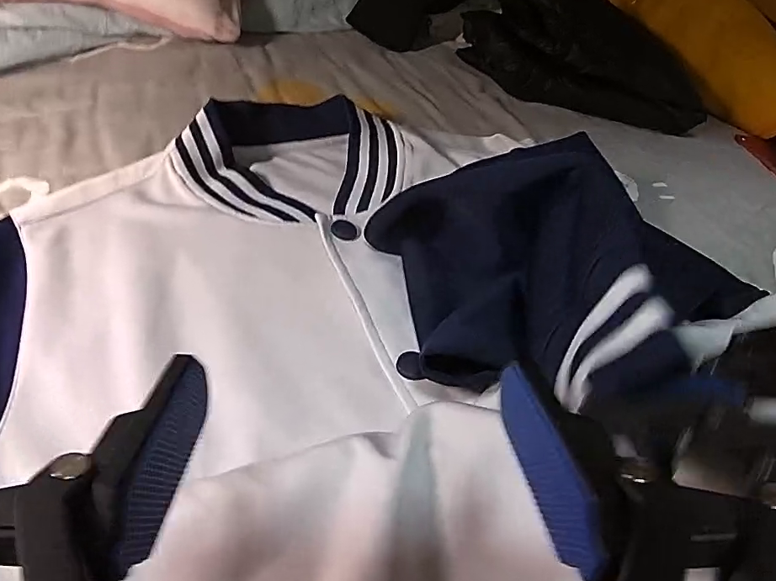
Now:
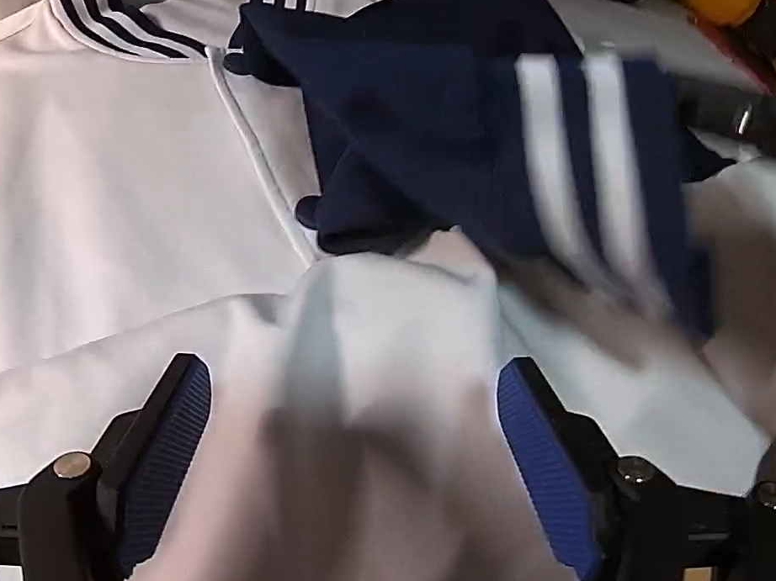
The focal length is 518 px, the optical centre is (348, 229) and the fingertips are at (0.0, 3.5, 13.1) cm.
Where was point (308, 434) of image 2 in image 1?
[412, 539]
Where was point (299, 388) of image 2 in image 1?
[405, 506]
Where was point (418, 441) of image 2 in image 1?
[491, 541]
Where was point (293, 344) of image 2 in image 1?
[401, 472]
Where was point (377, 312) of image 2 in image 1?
[465, 446]
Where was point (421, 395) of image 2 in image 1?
[495, 509]
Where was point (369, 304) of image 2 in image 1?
[459, 440]
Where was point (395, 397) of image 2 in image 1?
[478, 508]
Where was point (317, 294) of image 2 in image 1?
[419, 433]
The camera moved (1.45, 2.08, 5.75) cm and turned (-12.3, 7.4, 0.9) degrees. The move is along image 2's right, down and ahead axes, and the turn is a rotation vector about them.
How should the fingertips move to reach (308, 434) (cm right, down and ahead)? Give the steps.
In image 1: (412, 539)
Lens distortion: too large to triangulate
Depth by eye ≈ 14.5 cm
Right of the camera ≈ -1.2 cm
Down from the camera ≈ 6.1 cm
From the fingertips = (right, down, depth) - fingertips = (-1.2, 6.1, 14.5) - (0.0, 3.5, 13.1) = (-1.2, 2.6, 1.4) cm
Would the fingertips close on that exact spot? no
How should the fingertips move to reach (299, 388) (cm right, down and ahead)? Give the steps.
In image 1: (405, 506)
Lens distortion: too large to triangulate
Depth by eye ≈ 15.5 cm
Right of the camera = (x - centre x) * depth / focal length = (299 - 348) * 15.5 / 518 = -1.5 cm
Down from the camera = (y - centre y) * depth / focal length = (388 - 229) * 15.5 / 518 = 4.8 cm
From the fingertips = (right, down, depth) - fingertips = (-1.5, 4.8, 15.5) - (0.0, 3.5, 13.1) = (-1.5, 1.3, 2.4) cm
Would the fingertips close on that exact spot? no
